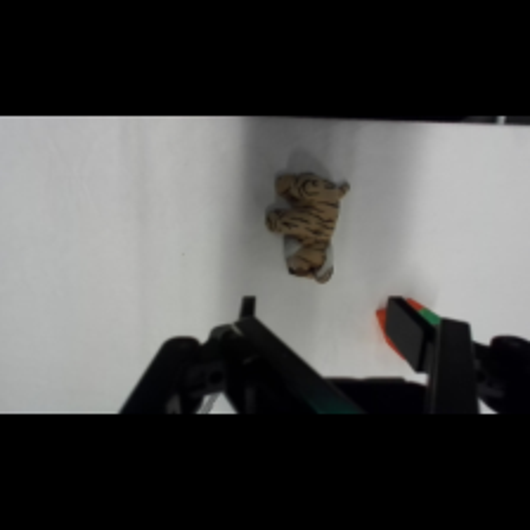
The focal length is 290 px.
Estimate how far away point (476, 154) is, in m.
0.390
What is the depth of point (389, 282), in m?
0.420
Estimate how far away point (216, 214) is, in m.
0.390
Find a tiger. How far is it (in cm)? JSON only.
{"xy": [308, 228], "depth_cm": 34.0}
